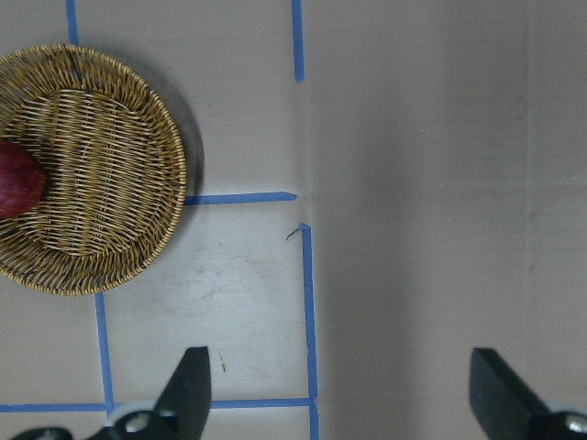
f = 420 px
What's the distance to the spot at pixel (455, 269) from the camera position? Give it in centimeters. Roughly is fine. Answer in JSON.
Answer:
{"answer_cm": 46}
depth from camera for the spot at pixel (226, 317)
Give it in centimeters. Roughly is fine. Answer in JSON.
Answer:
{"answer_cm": 47}
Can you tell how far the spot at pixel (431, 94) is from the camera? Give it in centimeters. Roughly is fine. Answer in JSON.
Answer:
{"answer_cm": 44}
